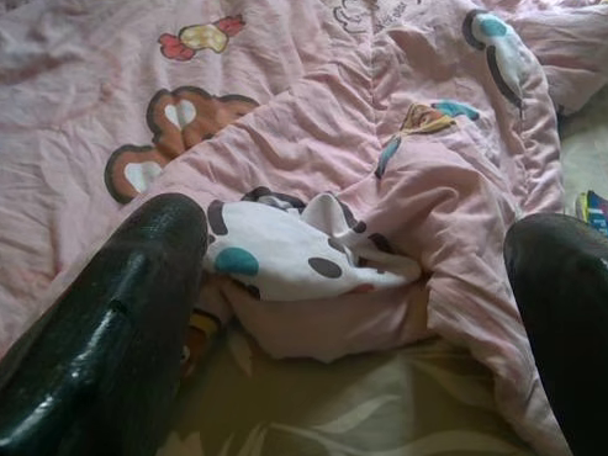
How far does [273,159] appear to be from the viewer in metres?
0.49

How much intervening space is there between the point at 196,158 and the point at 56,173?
0.526ft

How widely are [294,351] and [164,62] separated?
41.7 cm

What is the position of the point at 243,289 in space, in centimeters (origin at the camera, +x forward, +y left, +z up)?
(37.3, 4.5, -4.5)

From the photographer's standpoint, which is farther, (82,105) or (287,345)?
(82,105)

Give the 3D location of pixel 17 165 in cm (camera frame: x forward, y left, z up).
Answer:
(51.2, 29.2, 6.4)

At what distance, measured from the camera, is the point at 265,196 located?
0.46 m

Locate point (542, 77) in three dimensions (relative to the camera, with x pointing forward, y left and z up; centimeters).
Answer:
(52.6, -26.1, 16.6)

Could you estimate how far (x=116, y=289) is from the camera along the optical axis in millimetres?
66

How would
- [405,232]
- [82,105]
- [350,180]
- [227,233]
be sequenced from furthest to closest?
1. [82,105]
2. [350,180]
3. [405,232]
4. [227,233]

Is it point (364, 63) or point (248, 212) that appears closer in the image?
point (248, 212)

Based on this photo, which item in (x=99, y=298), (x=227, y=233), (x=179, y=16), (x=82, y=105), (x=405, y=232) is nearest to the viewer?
(x=99, y=298)

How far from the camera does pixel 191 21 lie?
673mm

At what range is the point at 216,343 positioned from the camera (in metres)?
0.42

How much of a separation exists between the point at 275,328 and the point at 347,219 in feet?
0.38

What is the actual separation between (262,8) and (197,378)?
0.51 meters

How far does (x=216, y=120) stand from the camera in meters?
0.56

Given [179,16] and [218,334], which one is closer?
[218,334]

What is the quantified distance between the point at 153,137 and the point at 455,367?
15.20 inches

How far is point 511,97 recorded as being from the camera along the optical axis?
517 mm

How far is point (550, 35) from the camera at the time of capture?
568 mm

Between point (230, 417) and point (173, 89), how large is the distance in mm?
382

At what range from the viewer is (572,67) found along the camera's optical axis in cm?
55.9
